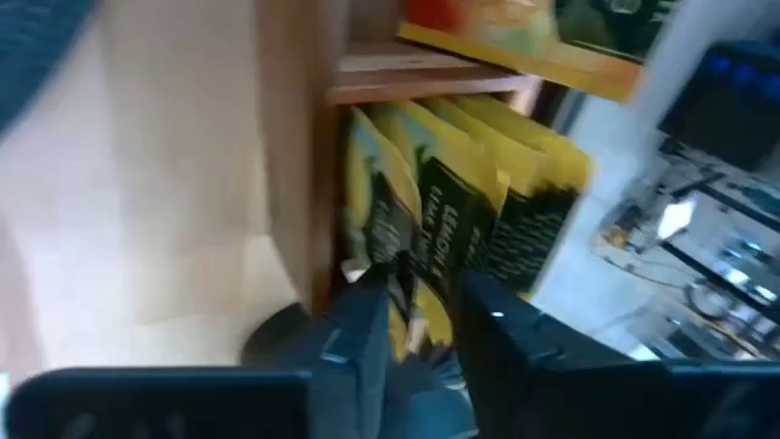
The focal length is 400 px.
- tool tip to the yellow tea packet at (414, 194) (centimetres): 2.8
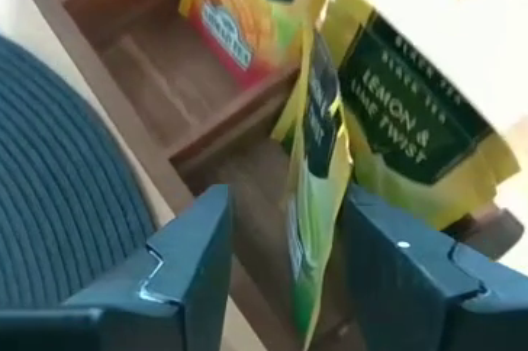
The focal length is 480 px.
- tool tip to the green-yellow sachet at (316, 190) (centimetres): 0.9
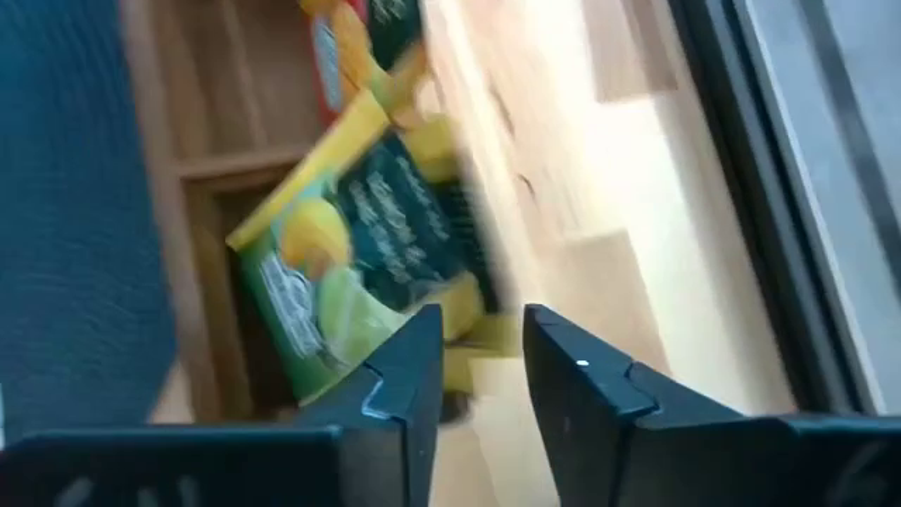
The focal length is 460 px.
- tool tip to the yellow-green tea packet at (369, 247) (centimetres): 3.8
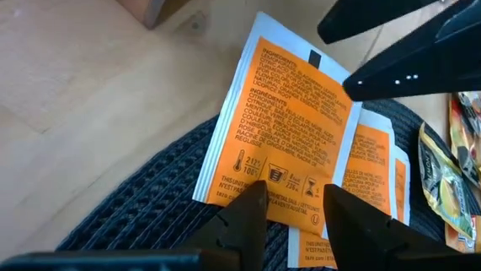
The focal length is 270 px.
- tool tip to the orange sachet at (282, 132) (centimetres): 2.6
